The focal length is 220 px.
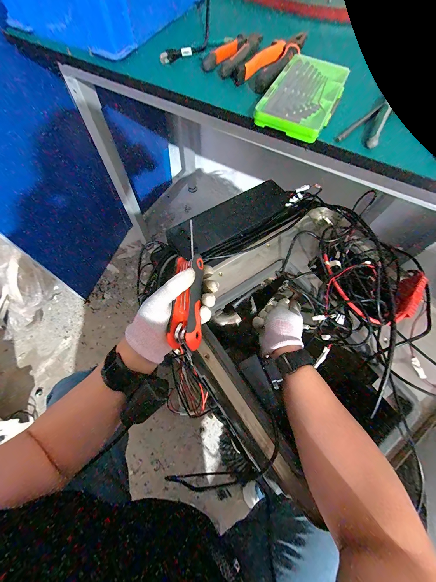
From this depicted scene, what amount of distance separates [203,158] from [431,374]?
1.195 m

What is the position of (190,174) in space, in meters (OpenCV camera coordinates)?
(-0.144, -0.621, 1.192)

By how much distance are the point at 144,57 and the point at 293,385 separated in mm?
648

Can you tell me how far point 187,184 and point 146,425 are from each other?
1.143 meters

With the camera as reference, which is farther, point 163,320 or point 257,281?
point 257,281

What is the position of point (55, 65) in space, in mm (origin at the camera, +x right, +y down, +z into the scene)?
(-323, -448, 445)

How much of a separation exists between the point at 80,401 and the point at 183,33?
0.709 metres

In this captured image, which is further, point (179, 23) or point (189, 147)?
point (189, 147)

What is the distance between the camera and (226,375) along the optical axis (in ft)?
1.083

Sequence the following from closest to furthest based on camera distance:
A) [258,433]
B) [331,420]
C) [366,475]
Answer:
[366,475], [331,420], [258,433]

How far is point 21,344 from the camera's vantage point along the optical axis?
2.892 ft

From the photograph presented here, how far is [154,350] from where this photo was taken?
29.0cm

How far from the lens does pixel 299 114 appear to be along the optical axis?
1.051ft

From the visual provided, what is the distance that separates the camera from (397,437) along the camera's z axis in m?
0.297

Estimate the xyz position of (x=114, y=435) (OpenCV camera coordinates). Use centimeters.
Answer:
(-14.7, 20.4, 31.7)

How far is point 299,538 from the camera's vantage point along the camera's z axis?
34.0cm

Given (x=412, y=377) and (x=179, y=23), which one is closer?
(x=412, y=377)

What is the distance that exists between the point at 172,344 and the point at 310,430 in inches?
7.74

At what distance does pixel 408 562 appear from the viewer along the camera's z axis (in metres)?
0.178

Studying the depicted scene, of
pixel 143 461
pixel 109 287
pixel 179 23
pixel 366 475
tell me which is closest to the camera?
pixel 366 475

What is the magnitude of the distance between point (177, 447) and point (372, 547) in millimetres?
722

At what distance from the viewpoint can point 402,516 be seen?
197mm

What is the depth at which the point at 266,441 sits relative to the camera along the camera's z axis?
0.964ft
